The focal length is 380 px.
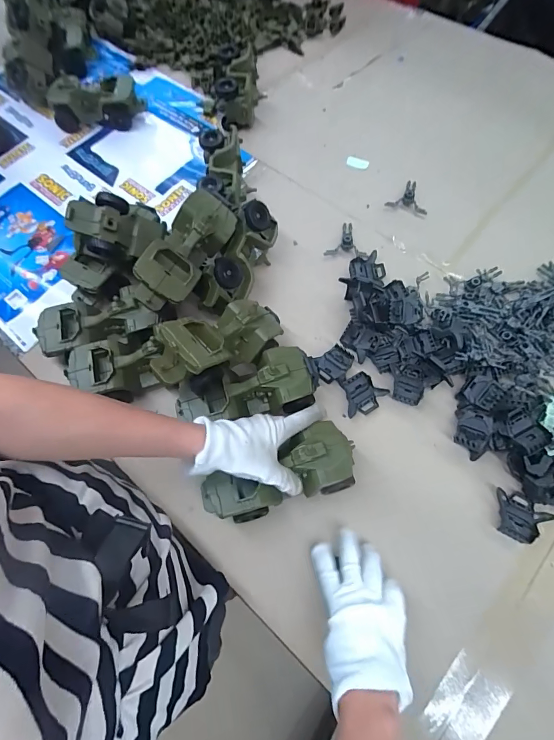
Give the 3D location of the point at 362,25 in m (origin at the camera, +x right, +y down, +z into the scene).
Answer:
(0.202, -0.814, 0.895)

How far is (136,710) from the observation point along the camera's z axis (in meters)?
0.29

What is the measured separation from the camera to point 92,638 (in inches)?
9.66

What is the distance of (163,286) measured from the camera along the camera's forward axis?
1.685ft

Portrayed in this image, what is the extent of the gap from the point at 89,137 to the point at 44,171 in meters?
0.12

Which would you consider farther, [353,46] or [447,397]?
[353,46]

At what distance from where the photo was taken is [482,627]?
44.5cm

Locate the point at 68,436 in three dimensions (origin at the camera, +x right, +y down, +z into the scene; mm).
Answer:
(-184, 58, 333)

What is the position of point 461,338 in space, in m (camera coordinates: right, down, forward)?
(0.264, -0.045, 0.541)

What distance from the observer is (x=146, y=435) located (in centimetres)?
36.4

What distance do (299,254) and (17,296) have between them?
489 millimetres

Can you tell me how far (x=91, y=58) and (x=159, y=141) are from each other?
0.966 feet

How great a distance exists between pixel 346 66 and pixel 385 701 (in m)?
1.09

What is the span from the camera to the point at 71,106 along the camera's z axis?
750mm

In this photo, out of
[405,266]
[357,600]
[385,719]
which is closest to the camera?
[385,719]

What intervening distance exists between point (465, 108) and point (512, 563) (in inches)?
34.95

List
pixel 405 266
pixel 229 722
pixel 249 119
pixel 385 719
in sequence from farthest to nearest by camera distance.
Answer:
pixel 229 722 → pixel 249 119 → pixel 405 266 → pixel 385 719

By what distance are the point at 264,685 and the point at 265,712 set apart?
0.06 metres

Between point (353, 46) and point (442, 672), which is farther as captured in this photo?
point (353, 46)

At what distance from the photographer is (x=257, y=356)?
532 mm

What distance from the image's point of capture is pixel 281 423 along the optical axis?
0.45 m

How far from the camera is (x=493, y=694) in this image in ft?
1.39

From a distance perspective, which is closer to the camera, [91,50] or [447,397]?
[447,397]
